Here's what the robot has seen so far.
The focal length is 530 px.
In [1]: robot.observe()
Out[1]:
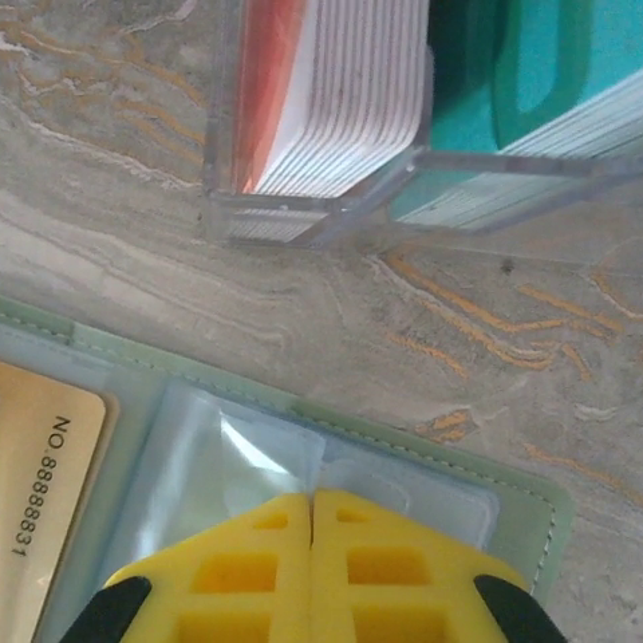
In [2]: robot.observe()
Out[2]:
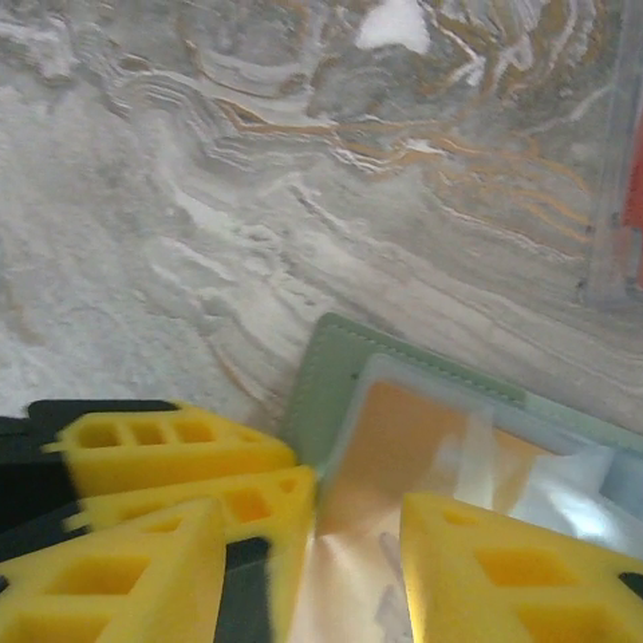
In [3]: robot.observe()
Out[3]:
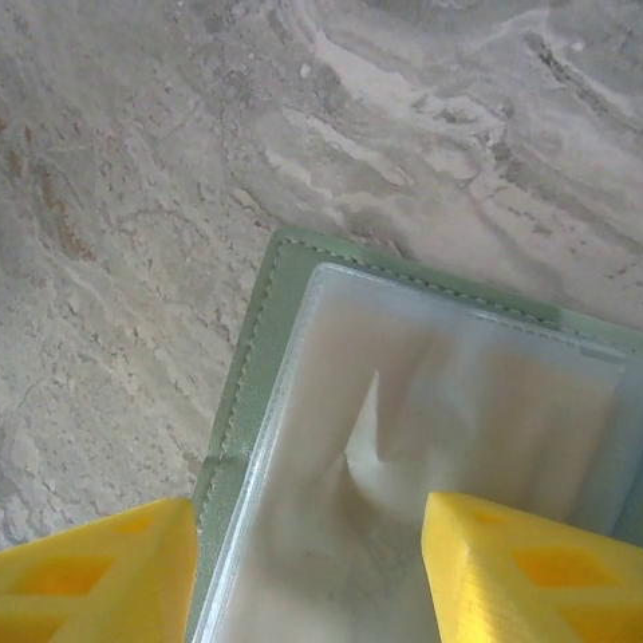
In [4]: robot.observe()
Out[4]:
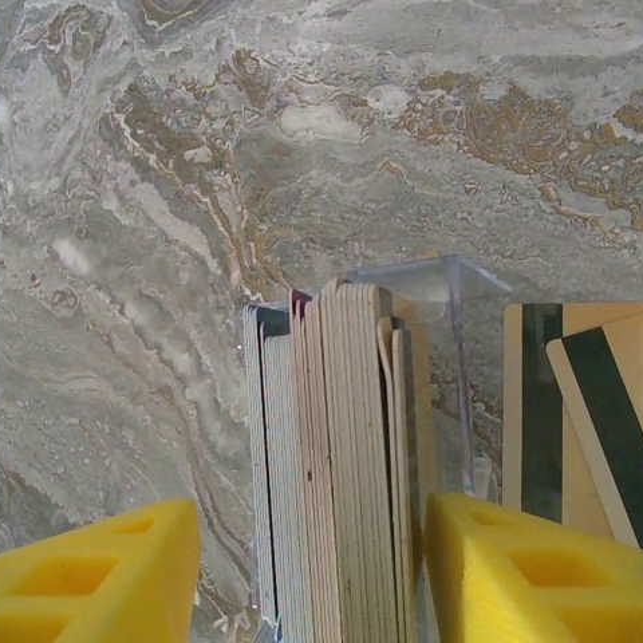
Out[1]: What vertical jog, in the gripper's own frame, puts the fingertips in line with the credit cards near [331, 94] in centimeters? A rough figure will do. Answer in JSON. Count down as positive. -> {"down_cm": -7}
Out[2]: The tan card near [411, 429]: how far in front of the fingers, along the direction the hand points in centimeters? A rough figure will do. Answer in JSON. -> {"value_cm": 4}
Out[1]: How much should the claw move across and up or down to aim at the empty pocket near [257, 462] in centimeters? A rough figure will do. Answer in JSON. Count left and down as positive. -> {"left_cm": 1, "down_cm": -1}
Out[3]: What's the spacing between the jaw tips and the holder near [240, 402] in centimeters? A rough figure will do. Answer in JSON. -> {"value_cm": 4}
